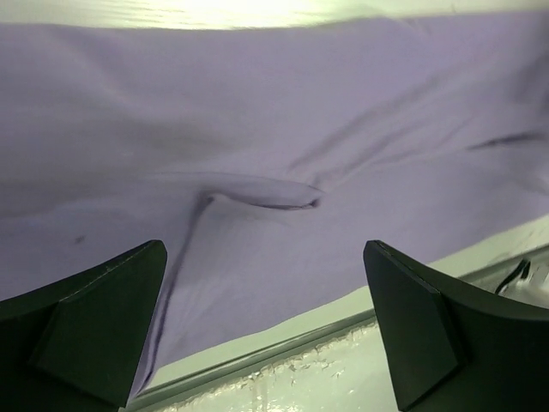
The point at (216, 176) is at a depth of 20.0 centimetres.
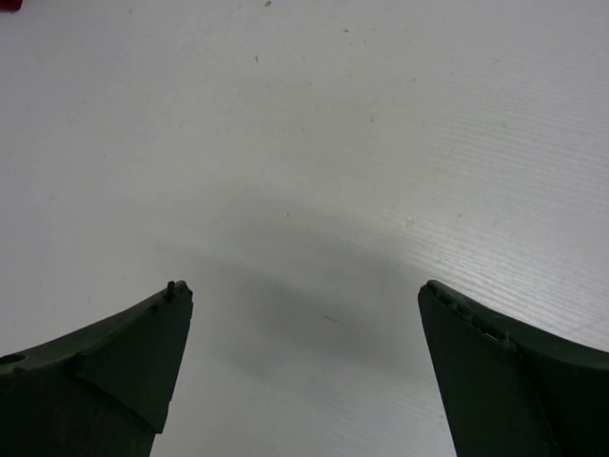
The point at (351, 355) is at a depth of 26.0 centimetres.
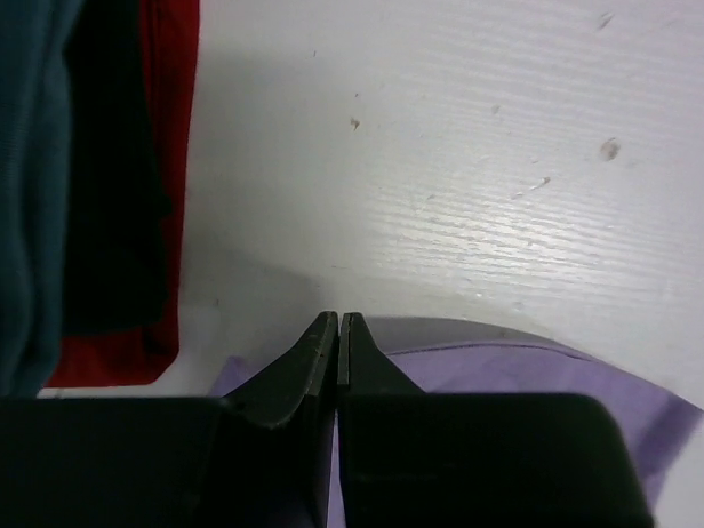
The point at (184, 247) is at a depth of 17.3 centimetres.
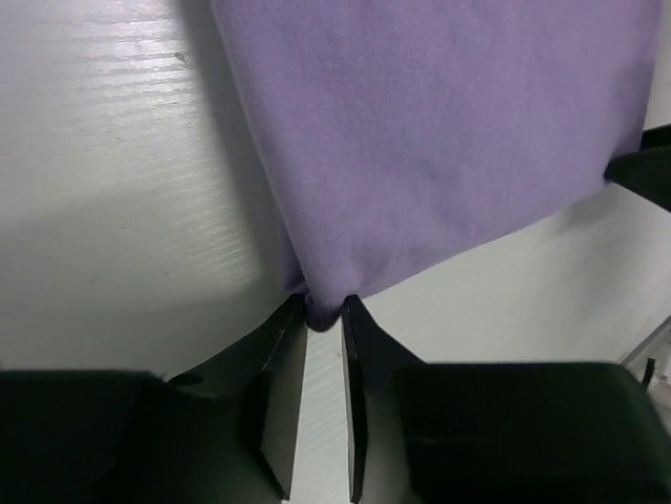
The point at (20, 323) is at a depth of 10.0 centimetres.
